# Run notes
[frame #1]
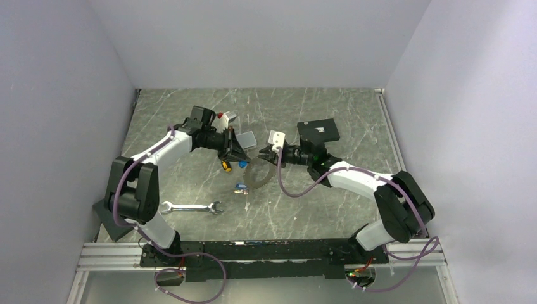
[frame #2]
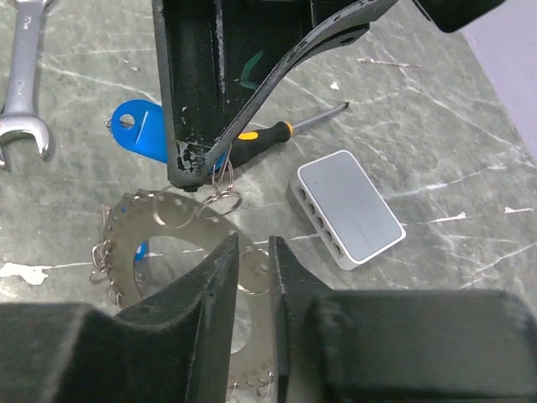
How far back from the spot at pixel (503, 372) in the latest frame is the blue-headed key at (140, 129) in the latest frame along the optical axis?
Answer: 12.0 centimetres.
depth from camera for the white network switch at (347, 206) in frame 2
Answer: 33.5 centimetres.
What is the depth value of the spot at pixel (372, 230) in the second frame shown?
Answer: 33.2 centimetres.
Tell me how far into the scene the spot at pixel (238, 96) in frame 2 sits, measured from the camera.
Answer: 15.0 centimetres.
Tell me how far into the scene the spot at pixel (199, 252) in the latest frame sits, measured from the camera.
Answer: 30.1 centimetres.
